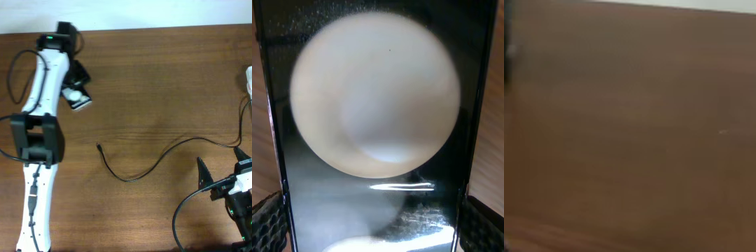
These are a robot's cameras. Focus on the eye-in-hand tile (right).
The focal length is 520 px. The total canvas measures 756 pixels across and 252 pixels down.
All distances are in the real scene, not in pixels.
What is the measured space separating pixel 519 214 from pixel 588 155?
71mm

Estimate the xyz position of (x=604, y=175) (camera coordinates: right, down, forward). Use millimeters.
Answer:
(-16, 36, 407)

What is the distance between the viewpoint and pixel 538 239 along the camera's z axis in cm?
36.3

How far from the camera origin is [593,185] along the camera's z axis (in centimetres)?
39.9

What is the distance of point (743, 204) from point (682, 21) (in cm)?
33.0

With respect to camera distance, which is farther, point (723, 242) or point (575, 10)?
point (575, 10)

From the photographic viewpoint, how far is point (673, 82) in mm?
511

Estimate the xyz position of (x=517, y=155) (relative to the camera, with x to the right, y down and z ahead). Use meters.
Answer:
(-0.084, 0.021, 0.448)

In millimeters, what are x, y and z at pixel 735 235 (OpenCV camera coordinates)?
(67, 70, 333)

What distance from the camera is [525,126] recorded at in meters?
0.482

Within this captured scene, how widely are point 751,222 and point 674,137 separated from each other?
116 mm

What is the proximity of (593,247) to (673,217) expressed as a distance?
53 mm

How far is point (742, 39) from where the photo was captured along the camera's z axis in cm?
57.1

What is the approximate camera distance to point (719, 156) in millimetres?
402

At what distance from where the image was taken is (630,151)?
428mm

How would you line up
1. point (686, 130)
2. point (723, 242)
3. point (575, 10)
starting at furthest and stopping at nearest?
point (575, 10) > point (686, 130) > point (723, 242)

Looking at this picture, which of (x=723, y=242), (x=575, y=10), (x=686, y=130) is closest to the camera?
(x=723, y=242)

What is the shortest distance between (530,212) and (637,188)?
72mm

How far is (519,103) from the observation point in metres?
0.516

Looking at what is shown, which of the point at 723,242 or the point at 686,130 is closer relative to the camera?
the point at 723,242

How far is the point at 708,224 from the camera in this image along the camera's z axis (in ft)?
1.134

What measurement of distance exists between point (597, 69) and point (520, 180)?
17.4 cm
